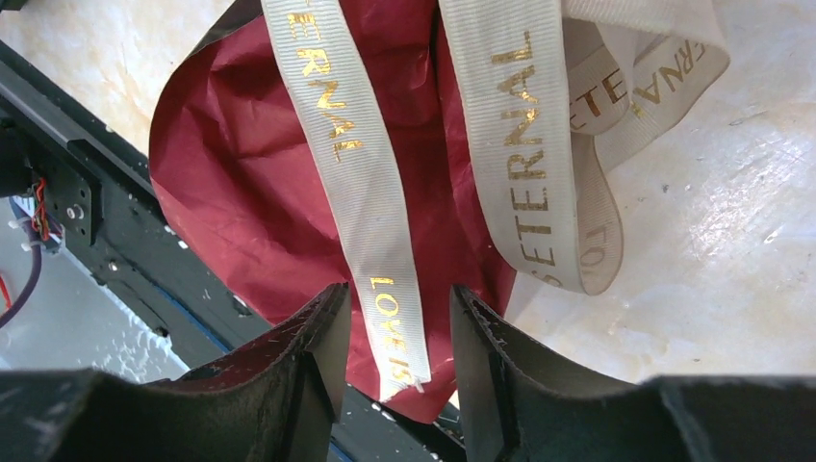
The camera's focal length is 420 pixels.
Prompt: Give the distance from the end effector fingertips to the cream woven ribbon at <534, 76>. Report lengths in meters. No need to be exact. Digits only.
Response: 0.08

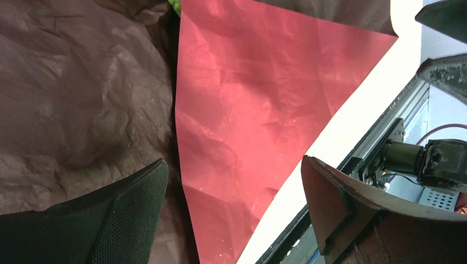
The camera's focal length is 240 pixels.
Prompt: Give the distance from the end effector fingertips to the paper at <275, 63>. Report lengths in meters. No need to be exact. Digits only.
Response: 0.10

